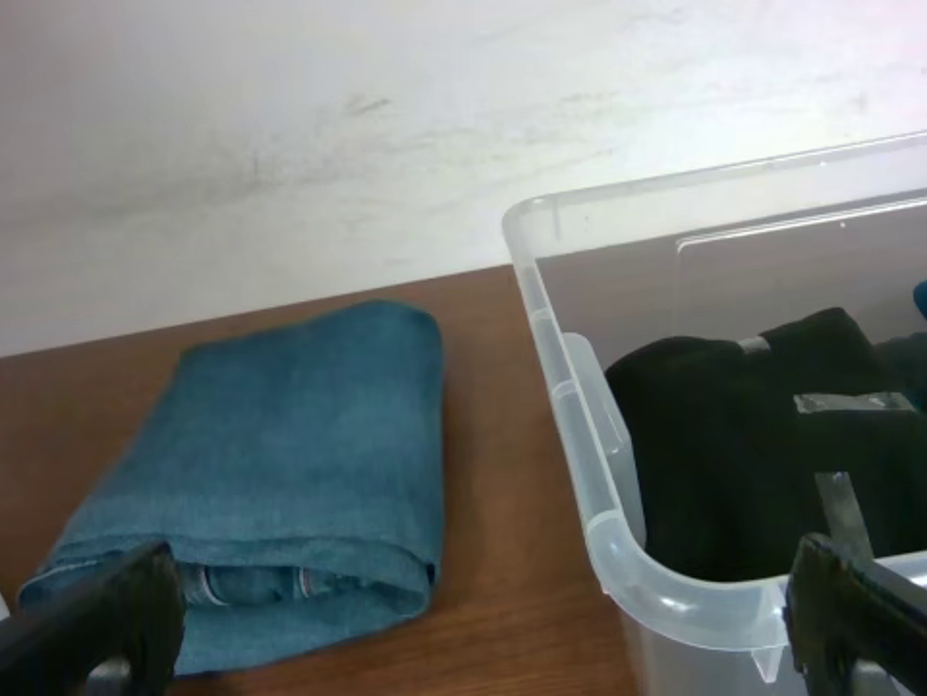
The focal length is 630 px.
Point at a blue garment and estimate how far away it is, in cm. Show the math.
Pixel: (277, 474)
Edge pixels: (53, 551), (440, 450)
Size in the image = √((440 - 53)² + (551 - 450)²) = 400 px
Actual size ≈ 19.2 cm
Depth = focal length × actual size / size in the image = 630 × 19.2 / 400 = 30.2 cm
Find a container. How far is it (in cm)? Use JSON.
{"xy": [713, 252], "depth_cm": 36.9}
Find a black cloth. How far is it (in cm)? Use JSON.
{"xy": [730, 453], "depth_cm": 24.8}
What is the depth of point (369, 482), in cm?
30.8
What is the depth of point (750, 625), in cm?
12.9
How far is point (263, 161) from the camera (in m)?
0.567
